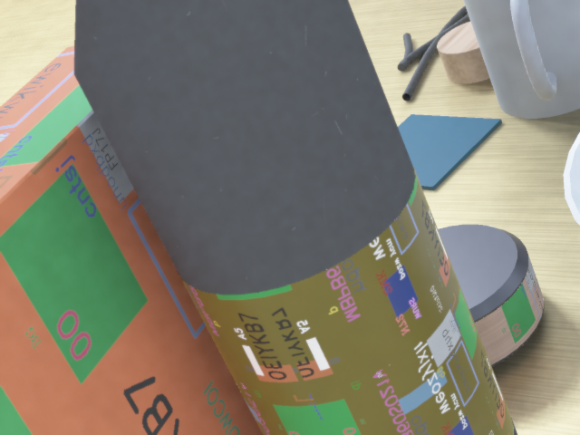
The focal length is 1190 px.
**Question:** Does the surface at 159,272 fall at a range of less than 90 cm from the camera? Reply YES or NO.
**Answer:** YES

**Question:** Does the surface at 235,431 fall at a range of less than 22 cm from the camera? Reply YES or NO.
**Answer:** NO

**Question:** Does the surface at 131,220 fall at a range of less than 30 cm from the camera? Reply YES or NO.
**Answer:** NO

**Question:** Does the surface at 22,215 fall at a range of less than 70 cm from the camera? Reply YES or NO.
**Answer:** YES

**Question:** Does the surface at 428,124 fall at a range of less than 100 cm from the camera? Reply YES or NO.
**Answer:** YES

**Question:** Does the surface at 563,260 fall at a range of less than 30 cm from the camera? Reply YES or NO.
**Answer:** NO

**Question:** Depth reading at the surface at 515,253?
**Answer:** 55.4 cm

